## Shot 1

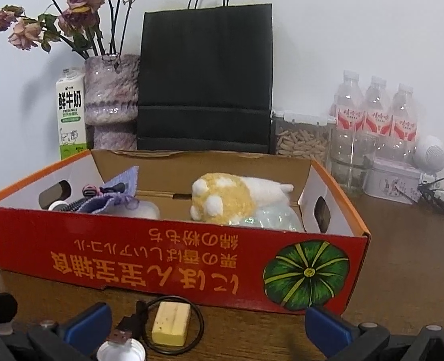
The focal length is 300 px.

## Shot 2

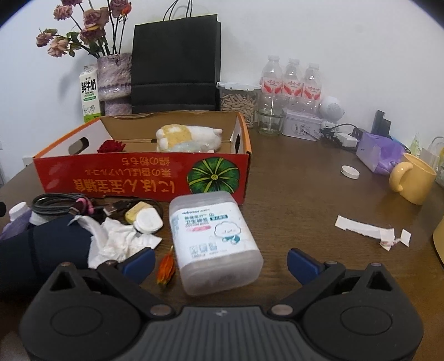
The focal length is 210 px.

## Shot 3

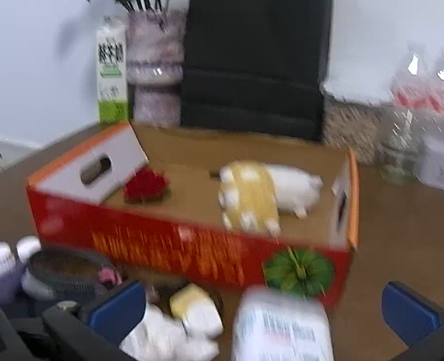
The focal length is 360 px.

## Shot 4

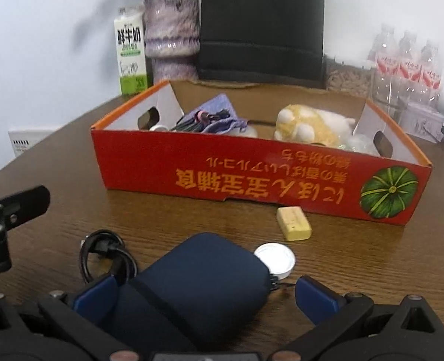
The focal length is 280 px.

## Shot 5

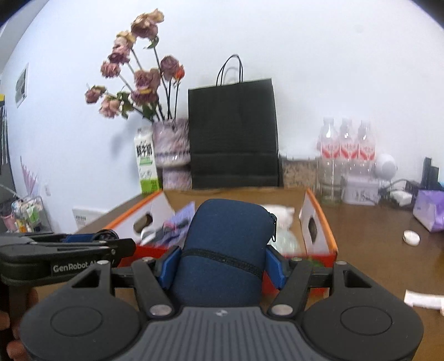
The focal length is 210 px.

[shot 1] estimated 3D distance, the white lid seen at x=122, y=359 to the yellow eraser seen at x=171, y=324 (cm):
4.2
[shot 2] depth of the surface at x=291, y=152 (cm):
43.1
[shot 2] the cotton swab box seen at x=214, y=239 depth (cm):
15.1
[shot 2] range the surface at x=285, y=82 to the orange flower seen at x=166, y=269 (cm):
58.9
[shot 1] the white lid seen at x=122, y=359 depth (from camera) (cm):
14.4
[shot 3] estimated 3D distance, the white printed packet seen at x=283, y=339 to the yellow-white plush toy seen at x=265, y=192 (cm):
19.5
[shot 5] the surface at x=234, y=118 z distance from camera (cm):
53.5
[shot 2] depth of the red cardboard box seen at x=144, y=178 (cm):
23.6
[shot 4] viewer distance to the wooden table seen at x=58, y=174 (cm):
32.4
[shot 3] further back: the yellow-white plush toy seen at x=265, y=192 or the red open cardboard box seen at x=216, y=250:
yellow-white plush toy
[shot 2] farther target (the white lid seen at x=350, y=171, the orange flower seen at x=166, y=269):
white lid
